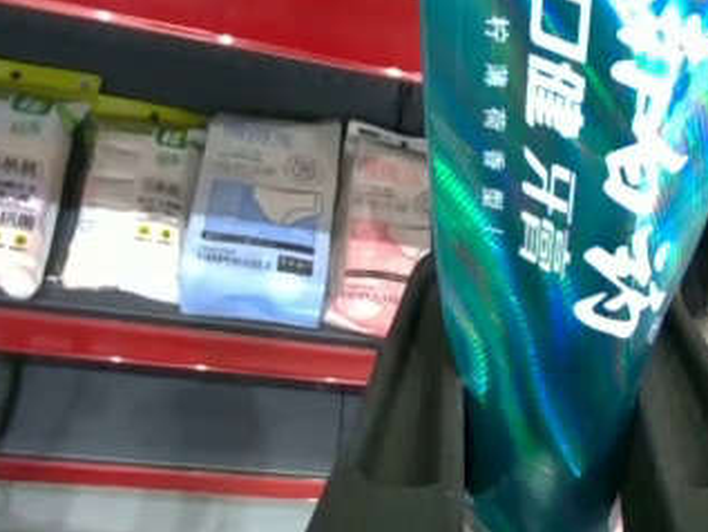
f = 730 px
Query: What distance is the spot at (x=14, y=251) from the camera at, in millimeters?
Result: 653 millimeters.
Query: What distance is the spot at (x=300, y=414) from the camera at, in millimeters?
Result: 1050 millimeters.
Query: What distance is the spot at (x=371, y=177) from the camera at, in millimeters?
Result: 718 millimeters.
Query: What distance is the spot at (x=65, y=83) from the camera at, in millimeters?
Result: 752 millimeters.
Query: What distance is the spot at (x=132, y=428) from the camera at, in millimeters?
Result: 1019 millimeters.
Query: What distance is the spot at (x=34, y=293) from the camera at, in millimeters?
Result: 652 millimeters.
